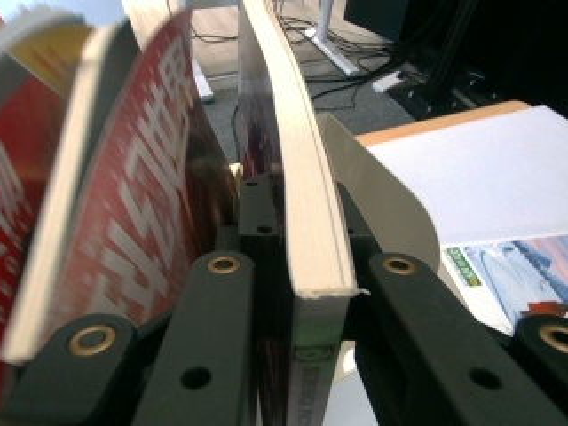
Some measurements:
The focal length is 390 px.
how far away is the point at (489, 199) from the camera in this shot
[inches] The depth is 19 inches.
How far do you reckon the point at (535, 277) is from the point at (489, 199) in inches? Roughly 5 inches in a straight line.
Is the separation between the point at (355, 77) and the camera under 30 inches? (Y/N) N
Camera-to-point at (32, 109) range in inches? Depth: 6 inches.
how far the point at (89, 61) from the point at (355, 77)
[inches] 78 inches or so.
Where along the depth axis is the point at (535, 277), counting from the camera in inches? I'd say 16 inches.
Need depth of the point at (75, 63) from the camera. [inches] It's roughly 7 inches from the lens.
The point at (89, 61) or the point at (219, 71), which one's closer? The point at (89, 61) is nearer the lens.
